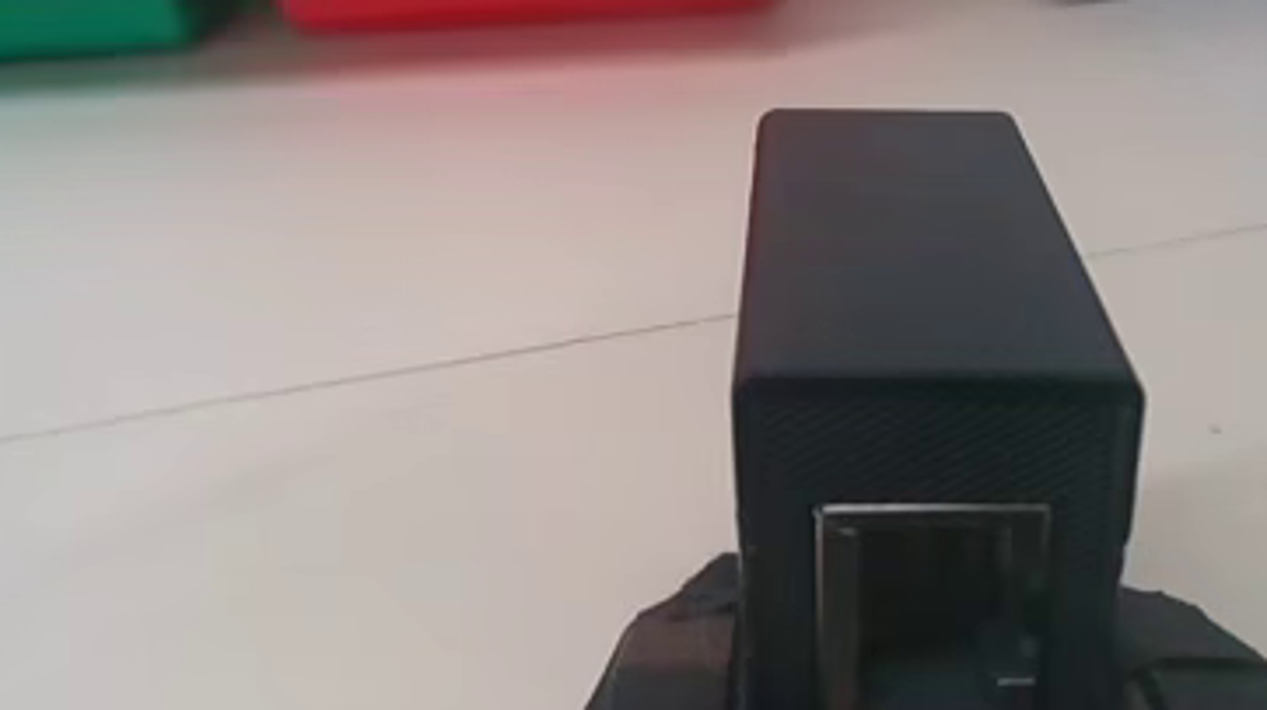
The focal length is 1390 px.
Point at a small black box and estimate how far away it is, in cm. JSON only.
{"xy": [925, 526], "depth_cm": 7.1}
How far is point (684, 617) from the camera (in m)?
0.087
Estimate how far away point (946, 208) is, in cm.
8.8
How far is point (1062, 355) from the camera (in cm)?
6.9
